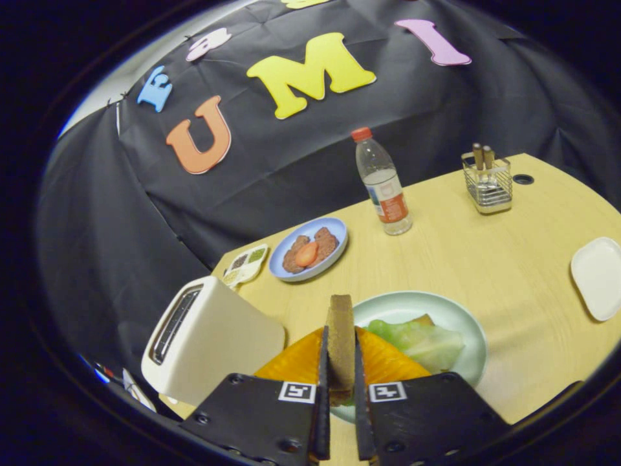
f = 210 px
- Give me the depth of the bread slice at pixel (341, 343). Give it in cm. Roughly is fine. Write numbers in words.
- Eleven centimetres.
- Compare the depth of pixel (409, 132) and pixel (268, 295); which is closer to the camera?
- Pixel (268, 295).
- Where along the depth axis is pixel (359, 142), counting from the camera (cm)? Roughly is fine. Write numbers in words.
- Thirty-one centimetres.
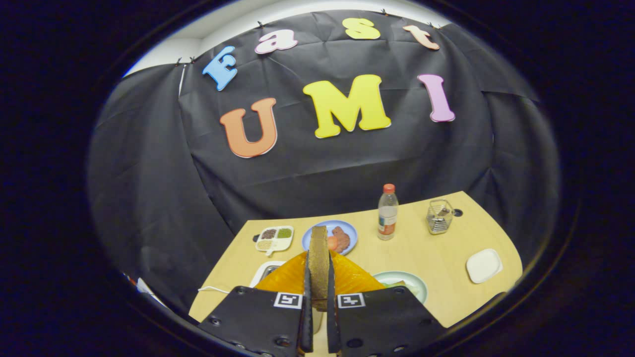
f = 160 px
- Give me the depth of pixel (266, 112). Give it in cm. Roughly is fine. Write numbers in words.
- Sixty-nine centimetres.
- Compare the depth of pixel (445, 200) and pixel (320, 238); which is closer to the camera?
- Pixel (320, 238).
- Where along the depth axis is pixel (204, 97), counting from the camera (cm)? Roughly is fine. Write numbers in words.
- Sixty-two centimetres.
